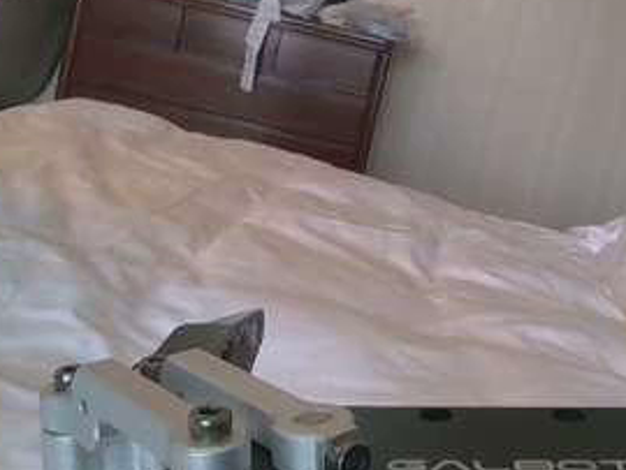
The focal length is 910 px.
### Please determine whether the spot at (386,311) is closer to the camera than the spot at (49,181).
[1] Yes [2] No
1

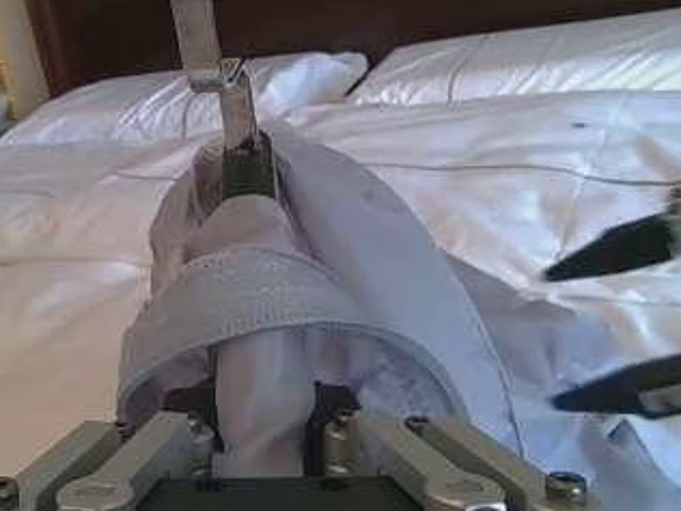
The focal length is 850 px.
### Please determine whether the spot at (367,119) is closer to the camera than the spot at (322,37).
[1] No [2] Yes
2

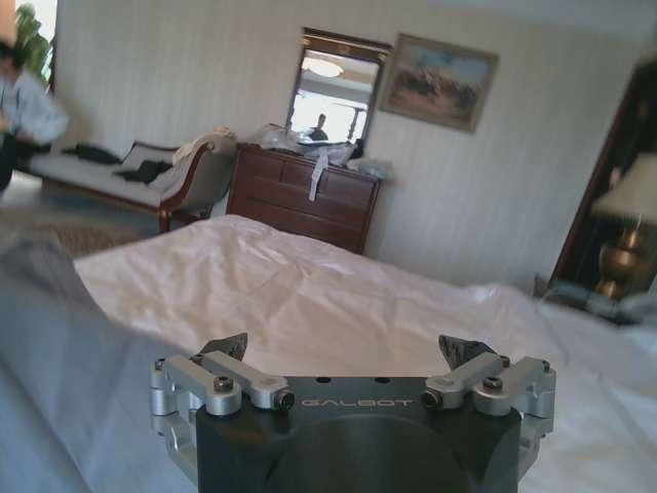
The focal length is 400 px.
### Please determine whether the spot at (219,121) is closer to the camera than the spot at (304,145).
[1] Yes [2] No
2

